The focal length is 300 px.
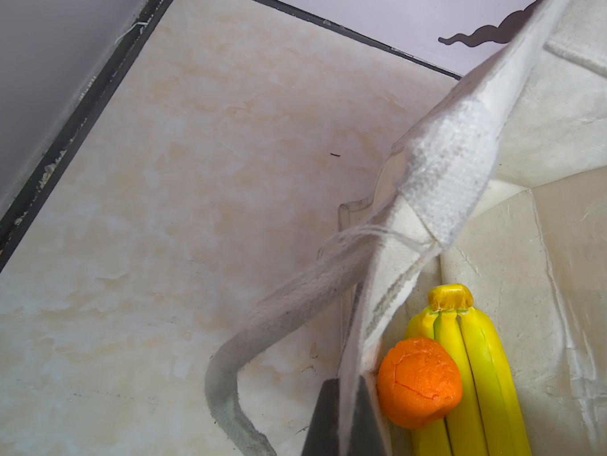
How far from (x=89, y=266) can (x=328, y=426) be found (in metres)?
0.315

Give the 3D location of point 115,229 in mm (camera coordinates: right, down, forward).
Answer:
(-186, 1, 326)

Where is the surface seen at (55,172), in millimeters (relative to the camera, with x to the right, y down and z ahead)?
(-259, -55, 348)

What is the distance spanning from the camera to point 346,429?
7.0cm

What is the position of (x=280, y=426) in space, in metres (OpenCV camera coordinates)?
(-0.019, 0.171, 0.280)

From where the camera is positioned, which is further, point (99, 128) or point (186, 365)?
point (99, 128)

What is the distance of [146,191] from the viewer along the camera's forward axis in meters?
0.345

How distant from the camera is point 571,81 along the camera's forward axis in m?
0.123

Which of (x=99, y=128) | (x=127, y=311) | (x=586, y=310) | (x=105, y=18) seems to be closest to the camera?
(x=586, y=310)

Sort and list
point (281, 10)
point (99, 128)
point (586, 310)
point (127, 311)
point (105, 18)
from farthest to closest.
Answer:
point (281, 10), point (105, 18), point (99, 128), point (127, 311), point (586, 310)

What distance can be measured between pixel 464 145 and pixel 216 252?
29.0cm

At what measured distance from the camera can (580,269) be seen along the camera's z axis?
232mm

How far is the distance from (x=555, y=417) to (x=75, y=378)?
412 millimetres

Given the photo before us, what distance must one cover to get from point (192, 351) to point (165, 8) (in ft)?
1.476

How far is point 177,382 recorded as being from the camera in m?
0.283

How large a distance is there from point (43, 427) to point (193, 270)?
0.499 feet

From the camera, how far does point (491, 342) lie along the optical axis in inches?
10.28

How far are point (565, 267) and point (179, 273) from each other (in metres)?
0.367

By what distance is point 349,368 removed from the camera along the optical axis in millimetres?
83

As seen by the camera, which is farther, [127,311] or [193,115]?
[193,115]

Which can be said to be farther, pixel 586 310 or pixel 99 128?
pixel 99 128

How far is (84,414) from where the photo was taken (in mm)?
267

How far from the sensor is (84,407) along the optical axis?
0.269 metres
